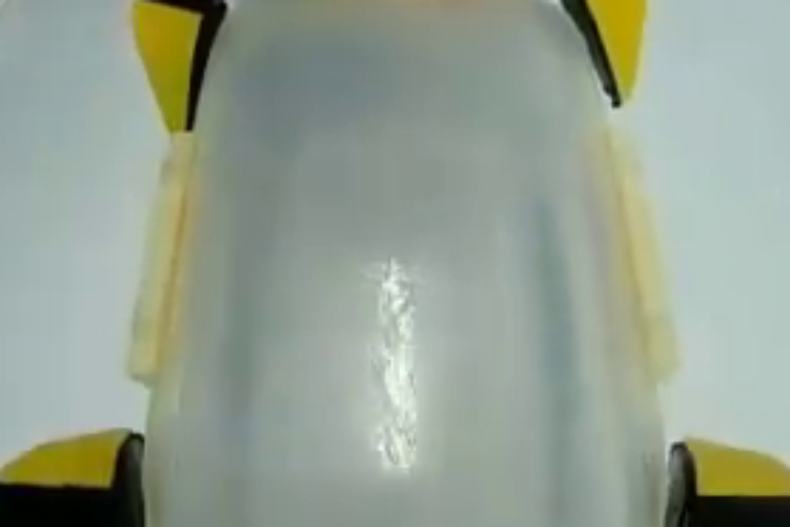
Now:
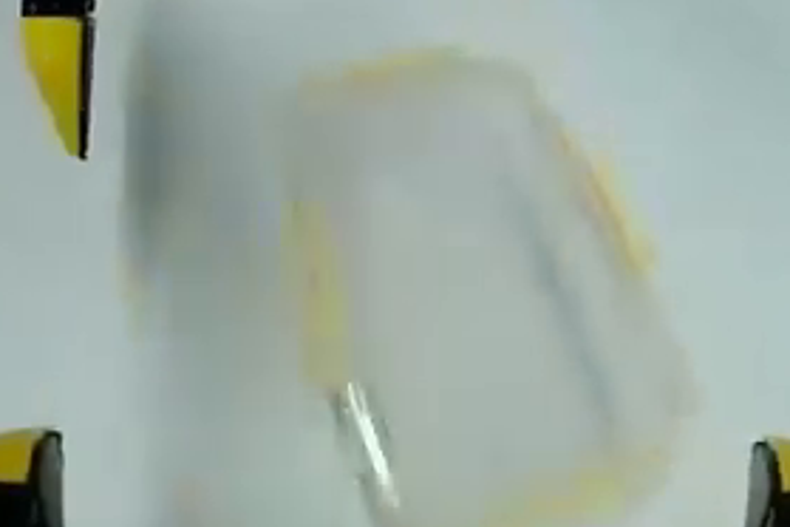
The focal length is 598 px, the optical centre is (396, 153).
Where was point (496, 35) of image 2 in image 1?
[714, 10]
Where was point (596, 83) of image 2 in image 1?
out of view
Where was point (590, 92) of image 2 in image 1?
out of view
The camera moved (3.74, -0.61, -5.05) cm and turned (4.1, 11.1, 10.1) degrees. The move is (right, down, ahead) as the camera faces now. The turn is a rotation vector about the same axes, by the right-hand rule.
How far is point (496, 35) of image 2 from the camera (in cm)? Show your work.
Match in image 1: (714, 10)
Lens distortion: too large to triangulate
Depth: about 37.4 cm
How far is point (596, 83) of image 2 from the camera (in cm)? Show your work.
Match in image 1: out of view, so can't triangulate
Depth: about 35.4 cm
